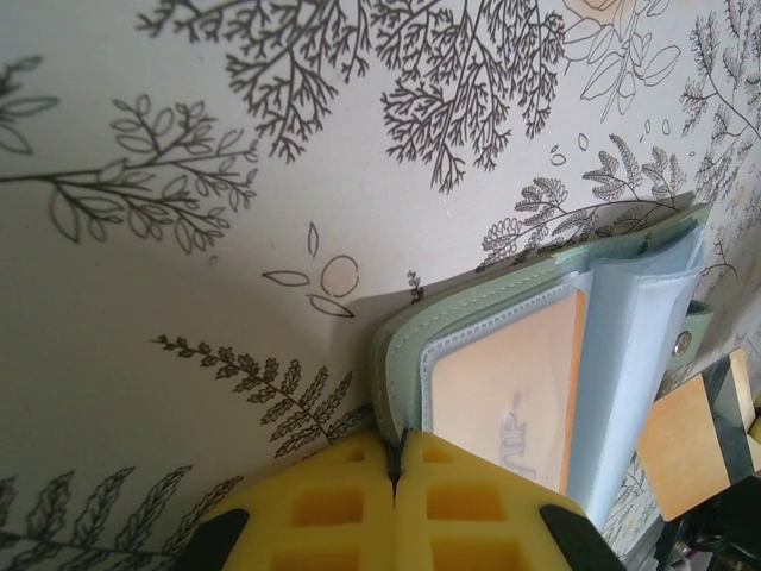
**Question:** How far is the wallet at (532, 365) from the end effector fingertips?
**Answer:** It's 4.2 cm.

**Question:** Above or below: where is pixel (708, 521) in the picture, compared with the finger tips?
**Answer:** Pixel (708, 521) appears below the finger tips in the picture.

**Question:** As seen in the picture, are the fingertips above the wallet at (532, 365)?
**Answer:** No.

